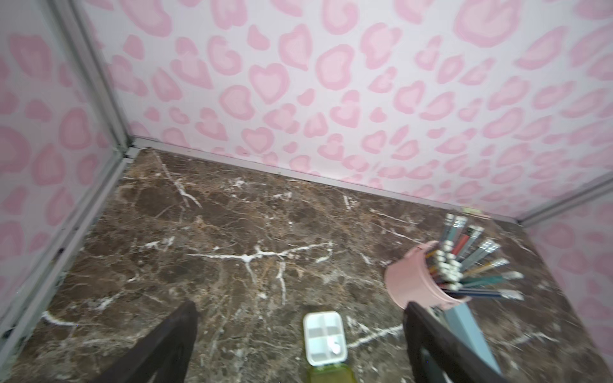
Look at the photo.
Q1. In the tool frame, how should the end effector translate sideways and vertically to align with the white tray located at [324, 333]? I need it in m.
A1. right: 0.042 m, down: 0.263 m

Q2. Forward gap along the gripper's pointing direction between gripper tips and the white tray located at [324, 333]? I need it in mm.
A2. about 152 mm

